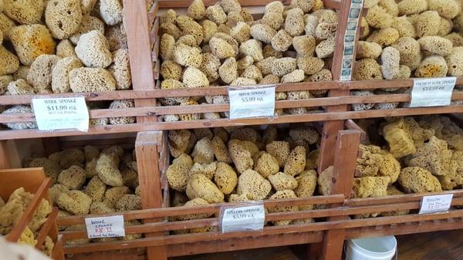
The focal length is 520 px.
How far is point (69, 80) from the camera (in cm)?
137.5
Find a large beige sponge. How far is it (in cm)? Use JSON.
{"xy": [91, 80], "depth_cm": 136.3}
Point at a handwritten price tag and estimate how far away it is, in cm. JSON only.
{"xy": [61, 113], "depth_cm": 137.1}
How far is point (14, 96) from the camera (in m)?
1.346
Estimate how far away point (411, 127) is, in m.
1.734
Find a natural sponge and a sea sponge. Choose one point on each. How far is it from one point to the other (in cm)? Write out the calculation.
Natural sponge: pixel (418, 180), depth ≈ 161.5 cm
Sea sponge: pixel (434, 157), depth ≈ 163.3 cm
Difference across the image ≈ 9.0 cm
Depth difference = 163.3 - 161.5 = 1.8 cm
Straight-line distance = sqrt(difference across the image^2 + depth difference^2) = sqrt(9.0^2 + 1.8^2) = 9.2 cm
